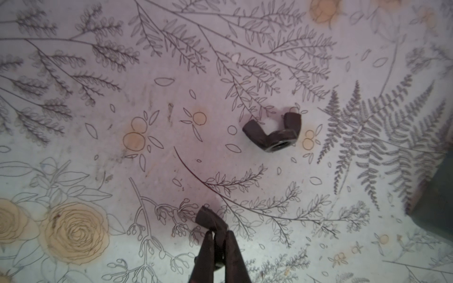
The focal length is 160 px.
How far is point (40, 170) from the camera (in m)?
0.09
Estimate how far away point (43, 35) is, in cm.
8.6
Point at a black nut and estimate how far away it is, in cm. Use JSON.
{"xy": [279, 139], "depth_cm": 9.1}
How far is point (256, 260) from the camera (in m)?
0.12
